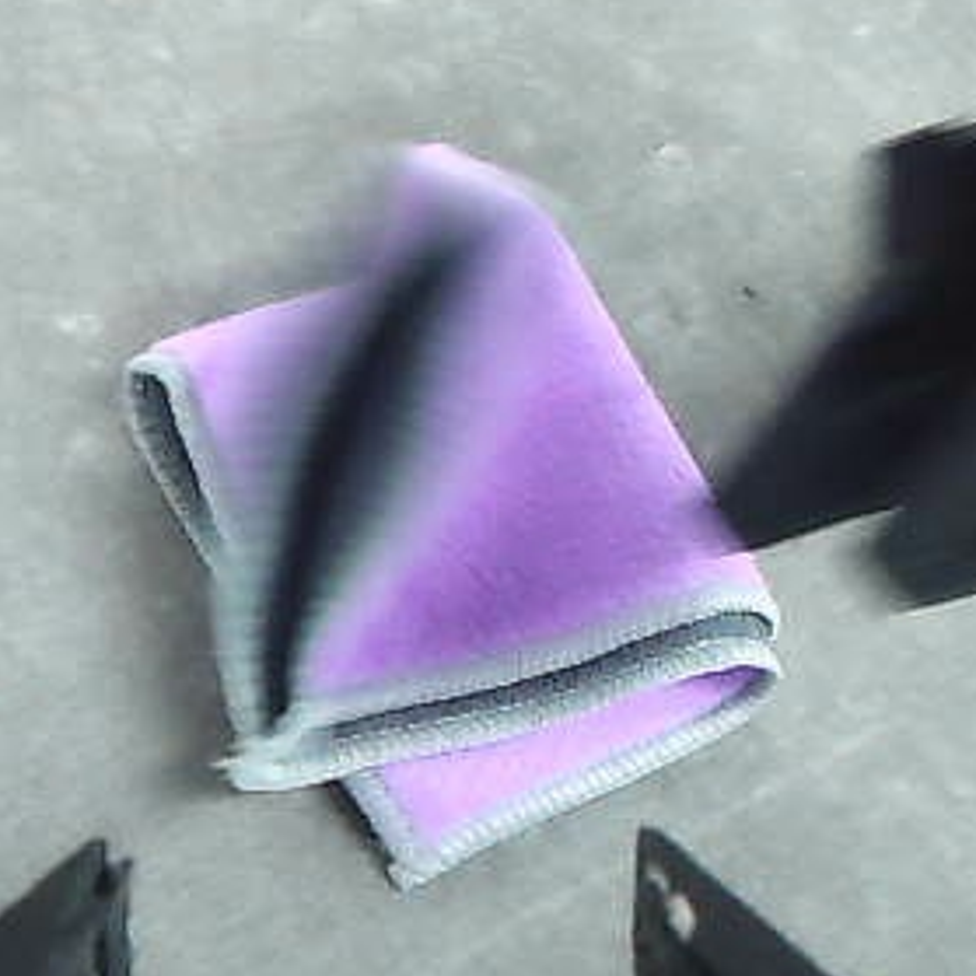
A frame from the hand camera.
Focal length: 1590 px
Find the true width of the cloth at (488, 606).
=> 110 millimeters.
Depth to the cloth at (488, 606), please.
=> 317 millimeters.
